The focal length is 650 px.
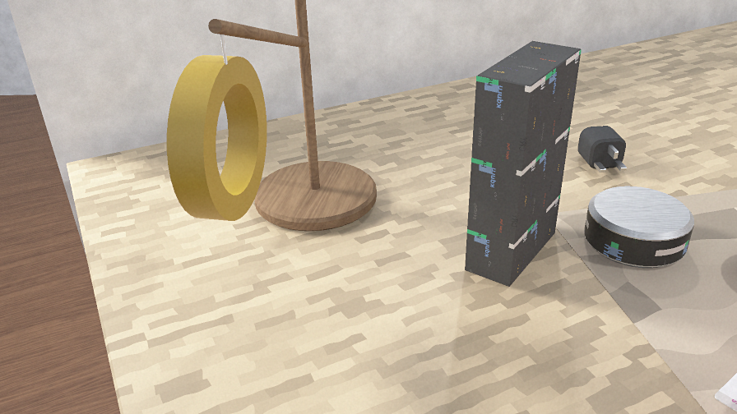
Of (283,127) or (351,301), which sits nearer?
(351,301)

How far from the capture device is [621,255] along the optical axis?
542 mm

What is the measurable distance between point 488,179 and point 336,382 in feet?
0.611

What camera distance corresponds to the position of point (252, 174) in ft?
1.569

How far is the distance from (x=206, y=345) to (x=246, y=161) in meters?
0.138

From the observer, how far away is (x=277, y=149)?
2.489ft

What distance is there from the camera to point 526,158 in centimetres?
47.3

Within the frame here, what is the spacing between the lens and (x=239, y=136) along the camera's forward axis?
0.487 m

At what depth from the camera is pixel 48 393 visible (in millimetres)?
1702

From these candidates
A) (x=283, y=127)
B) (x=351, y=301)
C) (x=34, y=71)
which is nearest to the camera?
(x=351, y=301)

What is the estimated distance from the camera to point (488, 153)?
1.586 feet

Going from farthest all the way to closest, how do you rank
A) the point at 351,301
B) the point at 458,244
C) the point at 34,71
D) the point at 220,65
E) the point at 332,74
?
the point at 332,74
the point at 34,71
the point at 458,244
the point at 351,301
the point at 220,65

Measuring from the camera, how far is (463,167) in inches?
27.87

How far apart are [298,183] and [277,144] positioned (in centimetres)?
12.6

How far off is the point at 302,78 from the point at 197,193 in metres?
0.213

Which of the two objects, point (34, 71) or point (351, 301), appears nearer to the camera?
point (351, 301)

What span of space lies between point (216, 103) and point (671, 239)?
370 millimetres

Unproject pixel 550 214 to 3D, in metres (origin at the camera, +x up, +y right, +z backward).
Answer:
(-0.007, 0.157, -0.565)

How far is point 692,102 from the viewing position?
0.843 m

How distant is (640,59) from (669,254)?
0.550m

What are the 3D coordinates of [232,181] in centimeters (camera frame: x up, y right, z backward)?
(1.9, -9.9, -47.5)

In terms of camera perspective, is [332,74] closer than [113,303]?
No

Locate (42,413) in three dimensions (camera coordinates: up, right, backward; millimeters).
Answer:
(-520, -820, -1646)
